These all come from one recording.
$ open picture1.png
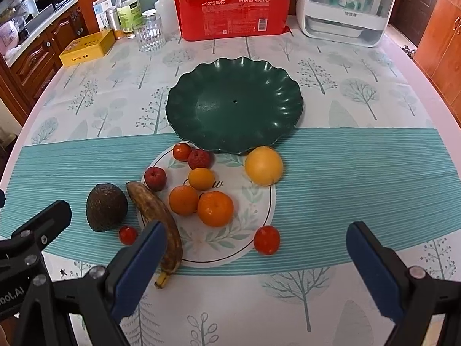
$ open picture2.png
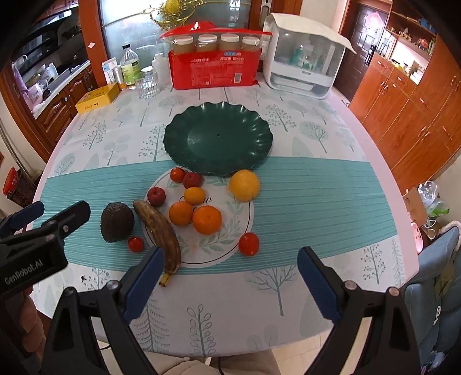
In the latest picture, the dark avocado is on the left.
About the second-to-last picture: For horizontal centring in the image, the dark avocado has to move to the right.
